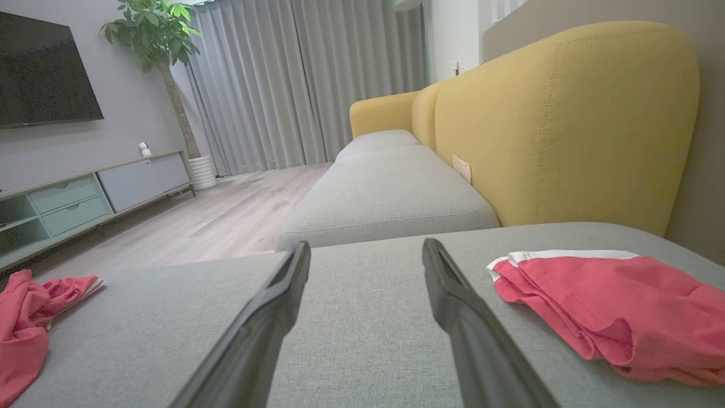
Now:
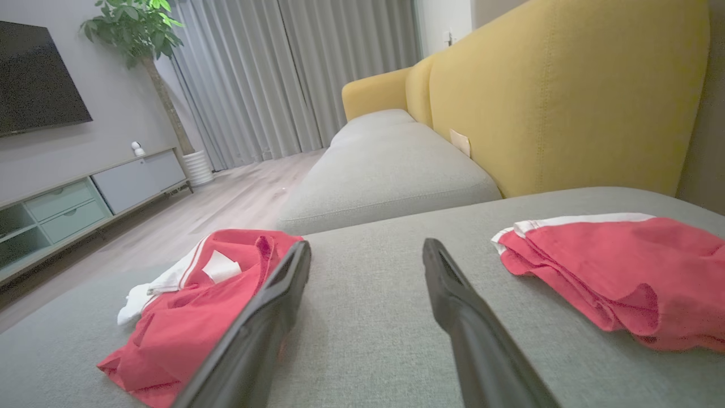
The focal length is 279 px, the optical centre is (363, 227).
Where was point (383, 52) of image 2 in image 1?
[392, 75]
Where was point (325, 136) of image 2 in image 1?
[331, 150]
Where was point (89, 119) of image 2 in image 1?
[100, 117]
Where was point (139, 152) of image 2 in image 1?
[146, 152]
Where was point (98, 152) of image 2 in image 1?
[106, 150]
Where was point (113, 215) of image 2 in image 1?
[114, 213]
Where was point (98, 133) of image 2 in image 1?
[108, 131]
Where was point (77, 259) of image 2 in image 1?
[73, 254]
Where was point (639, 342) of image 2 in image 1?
[616, 371]
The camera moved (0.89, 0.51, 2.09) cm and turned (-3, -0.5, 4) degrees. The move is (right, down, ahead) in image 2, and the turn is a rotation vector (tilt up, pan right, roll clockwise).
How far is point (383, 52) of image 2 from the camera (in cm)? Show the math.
Match in image 1: (392, 75)
Lens distortion: small
Without the rotation = (392, 75) rotated by (3, 0.5, -4) degrees = (384, 54)
Shift in y = 54 − 52 = 2 px, too small to triangulate
Depth by eye ≈ 328.0 cm
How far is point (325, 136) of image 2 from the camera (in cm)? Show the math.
Match in image 1: (331, 150)
Lens distortion: small
Without the rotation = (331, 150) rotated by (3, 0.5, -4) degrees = (327, 137)
Shift in x = 327 − 325 = 2 px, too small to triangulate
Depth by eye ≈ 371.6 cm
